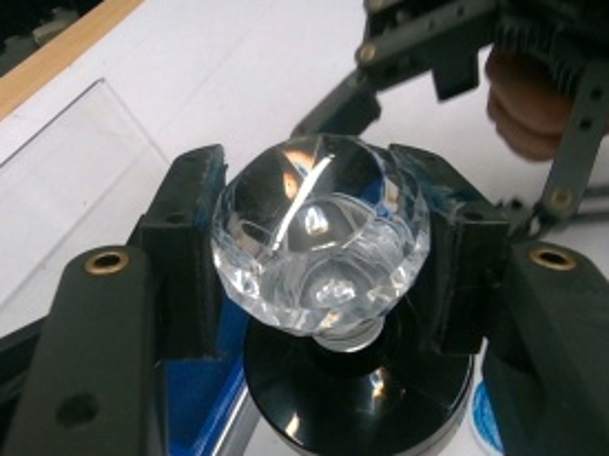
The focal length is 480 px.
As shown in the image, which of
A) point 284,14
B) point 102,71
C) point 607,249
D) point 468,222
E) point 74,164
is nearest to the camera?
point 468,222

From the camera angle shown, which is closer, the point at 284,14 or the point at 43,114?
the point at 43,114

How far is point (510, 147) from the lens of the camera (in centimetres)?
21.2

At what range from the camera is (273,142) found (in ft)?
1.101

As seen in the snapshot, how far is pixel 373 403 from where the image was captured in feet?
0.337

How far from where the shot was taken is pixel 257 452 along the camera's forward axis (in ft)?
0.666

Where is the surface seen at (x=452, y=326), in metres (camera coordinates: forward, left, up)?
(0.089, -0.027, -0.018)

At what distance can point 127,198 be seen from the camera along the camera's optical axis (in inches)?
10.15

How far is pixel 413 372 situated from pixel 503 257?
0.119ft

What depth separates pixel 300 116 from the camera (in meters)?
0.354

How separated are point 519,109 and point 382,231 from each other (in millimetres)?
134

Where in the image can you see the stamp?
[322, 242]

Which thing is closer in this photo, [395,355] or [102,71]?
[395,355]

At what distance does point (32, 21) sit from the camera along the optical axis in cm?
189.7

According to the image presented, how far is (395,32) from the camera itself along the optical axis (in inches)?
6.76

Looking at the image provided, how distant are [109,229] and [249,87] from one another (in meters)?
0.186

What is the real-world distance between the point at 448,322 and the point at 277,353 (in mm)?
40

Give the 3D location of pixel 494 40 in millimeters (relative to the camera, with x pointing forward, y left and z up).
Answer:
(168, -66, 65)
